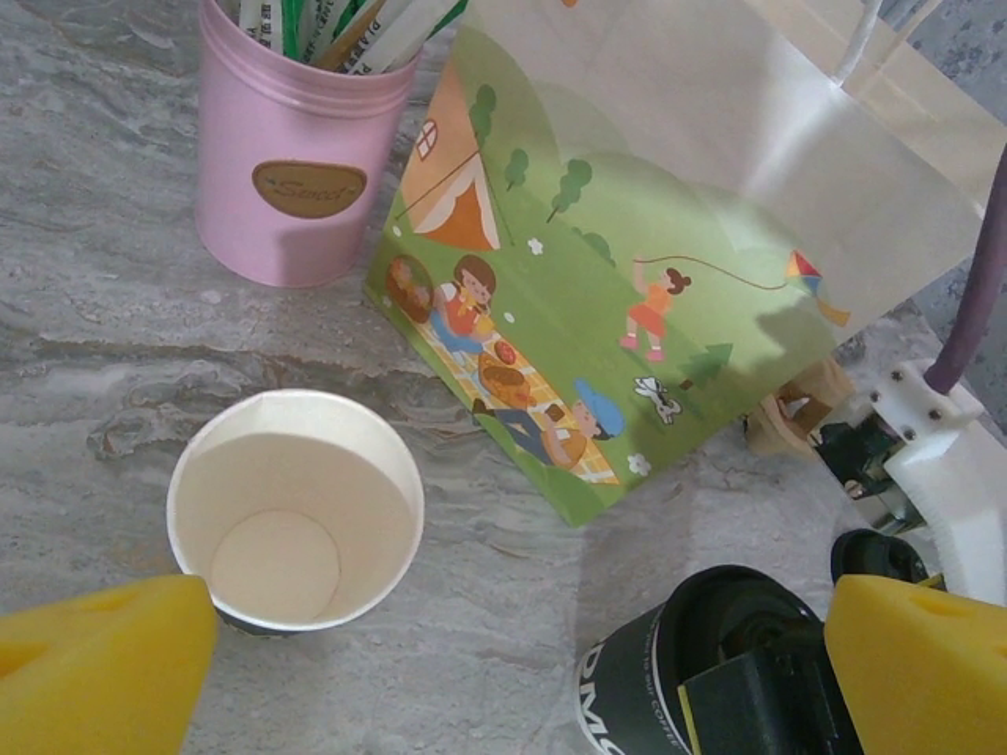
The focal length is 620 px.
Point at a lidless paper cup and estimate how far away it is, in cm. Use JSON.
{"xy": [295, 511], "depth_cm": 31.6}
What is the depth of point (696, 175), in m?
0.228
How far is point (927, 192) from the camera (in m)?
0.185
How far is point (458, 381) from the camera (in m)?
0.391
